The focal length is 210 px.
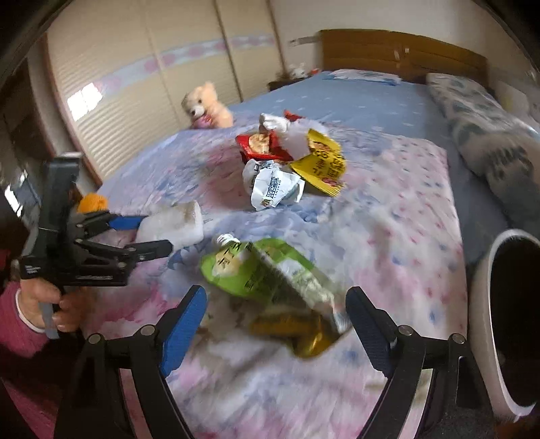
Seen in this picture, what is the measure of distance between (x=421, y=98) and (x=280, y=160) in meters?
1.330

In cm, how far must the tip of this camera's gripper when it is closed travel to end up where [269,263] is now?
2.0

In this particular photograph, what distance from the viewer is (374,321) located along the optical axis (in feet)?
0.247

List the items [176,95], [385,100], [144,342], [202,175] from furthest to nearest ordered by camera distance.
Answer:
[176,95]
[385,100]
[202,175]
[144,342]

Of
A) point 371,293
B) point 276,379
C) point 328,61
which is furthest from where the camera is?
point 328,61

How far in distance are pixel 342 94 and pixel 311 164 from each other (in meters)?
1.056

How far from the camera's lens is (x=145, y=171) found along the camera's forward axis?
436mm

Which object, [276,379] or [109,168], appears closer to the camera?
[276,379]

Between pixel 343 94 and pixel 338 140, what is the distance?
90.6 cm

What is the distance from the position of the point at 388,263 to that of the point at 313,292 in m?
0.080

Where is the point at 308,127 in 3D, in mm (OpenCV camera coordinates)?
(46, -141, 254)

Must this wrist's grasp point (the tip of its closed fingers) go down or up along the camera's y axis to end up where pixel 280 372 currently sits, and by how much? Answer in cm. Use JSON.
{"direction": "down", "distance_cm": 5.7}

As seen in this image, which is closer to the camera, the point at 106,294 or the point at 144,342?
the point at 144,342

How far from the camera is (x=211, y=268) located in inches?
6.05

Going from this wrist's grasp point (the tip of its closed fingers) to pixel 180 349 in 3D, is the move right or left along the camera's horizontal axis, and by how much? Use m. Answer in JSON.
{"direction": "left", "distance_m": 0.042}

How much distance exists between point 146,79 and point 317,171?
1.620 m

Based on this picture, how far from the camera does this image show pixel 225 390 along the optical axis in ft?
0.359

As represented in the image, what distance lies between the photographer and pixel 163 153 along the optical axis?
496 millimetres

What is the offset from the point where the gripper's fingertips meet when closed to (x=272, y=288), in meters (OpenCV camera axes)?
(-0.002, 0.002, 0.009)

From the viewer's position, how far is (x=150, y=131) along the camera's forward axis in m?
1.222

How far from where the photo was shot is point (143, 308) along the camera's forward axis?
0.546 ft

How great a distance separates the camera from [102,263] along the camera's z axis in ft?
0.404

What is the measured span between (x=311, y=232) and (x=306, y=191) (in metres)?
0.066

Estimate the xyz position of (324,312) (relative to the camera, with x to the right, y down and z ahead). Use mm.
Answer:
(29, 47, 113)

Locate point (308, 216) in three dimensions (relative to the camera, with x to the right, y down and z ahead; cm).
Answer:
(3.5, -1.5, 21.2)

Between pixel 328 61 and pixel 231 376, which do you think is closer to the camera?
pixel 231 376

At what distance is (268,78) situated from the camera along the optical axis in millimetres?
1947
